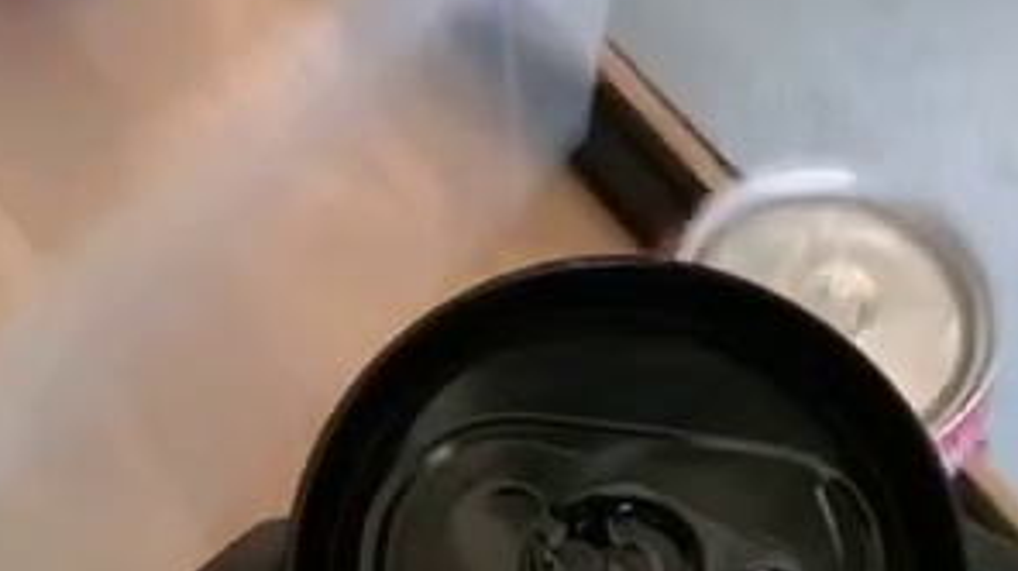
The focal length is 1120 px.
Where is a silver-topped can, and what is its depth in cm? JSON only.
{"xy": [864, 259], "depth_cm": 19.3}
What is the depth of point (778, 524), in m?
0.091
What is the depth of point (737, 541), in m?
0.088
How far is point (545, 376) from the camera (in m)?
0.095
